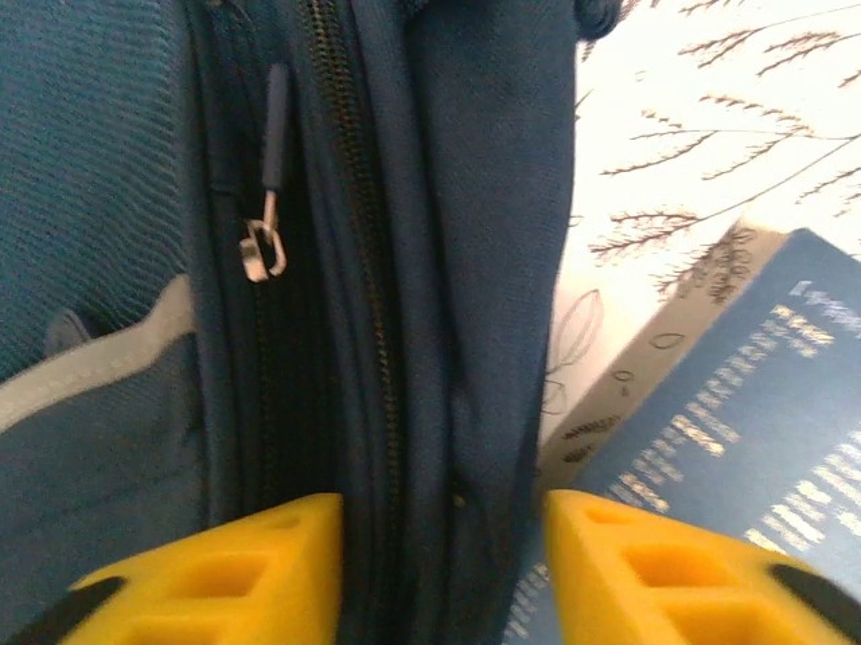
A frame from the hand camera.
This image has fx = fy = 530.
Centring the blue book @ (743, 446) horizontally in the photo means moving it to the left.
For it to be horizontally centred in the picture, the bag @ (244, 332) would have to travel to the right.
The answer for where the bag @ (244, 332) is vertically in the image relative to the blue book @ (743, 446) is up.
